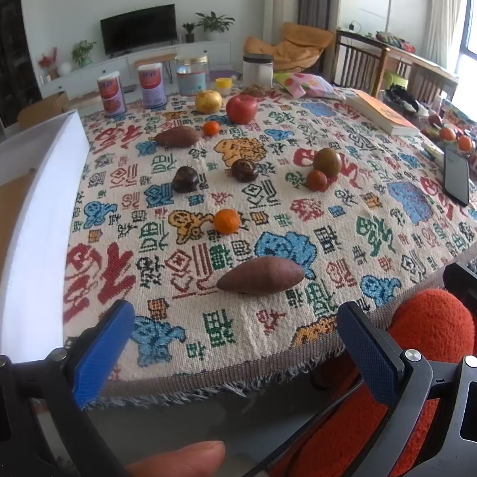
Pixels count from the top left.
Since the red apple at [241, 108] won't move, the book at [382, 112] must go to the left in the image to meet it.
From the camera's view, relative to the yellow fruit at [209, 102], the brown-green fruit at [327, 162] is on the right.
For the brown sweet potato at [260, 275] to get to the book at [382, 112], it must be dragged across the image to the right.
